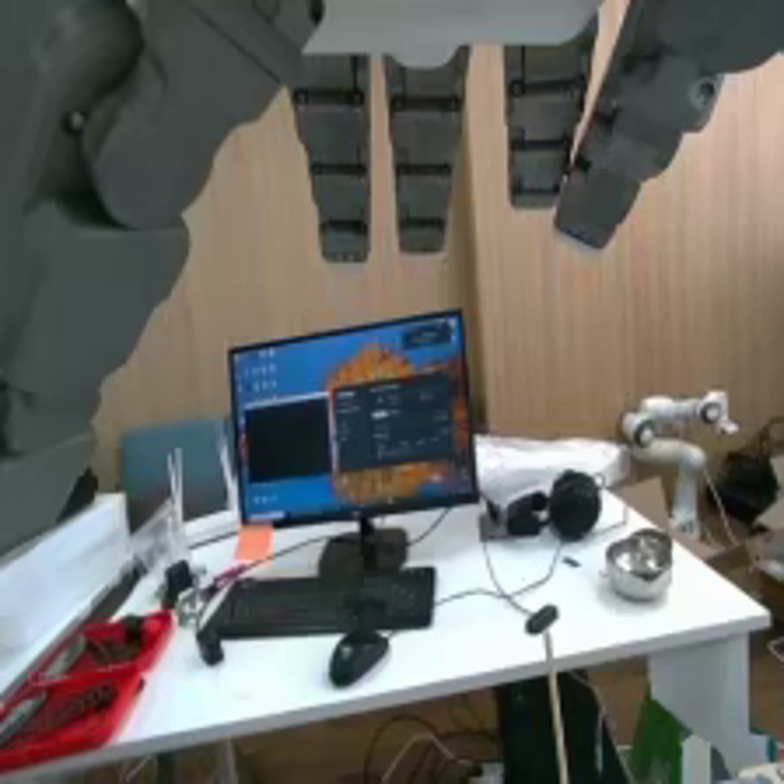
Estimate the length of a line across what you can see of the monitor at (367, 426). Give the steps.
True span ~ 53.6 cm
Endpoints: (237, 439), (471, 416)
Span in the image = sqrt((471 - 237)**2 + (439 - 416)**2) = 235 px
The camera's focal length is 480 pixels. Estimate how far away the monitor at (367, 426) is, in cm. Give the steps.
Distance from the camera = focal length * true span / span in the image = 480 * 53.6 / 235 = 109.5 cm
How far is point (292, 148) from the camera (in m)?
2.63
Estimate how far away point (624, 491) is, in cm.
207.2
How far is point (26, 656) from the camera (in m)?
0.95
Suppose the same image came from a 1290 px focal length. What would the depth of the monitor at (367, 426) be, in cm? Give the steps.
Distance from the camera = focal length * true span / span in the image = 1290 * 53.6 / 235 = 294.2 cm
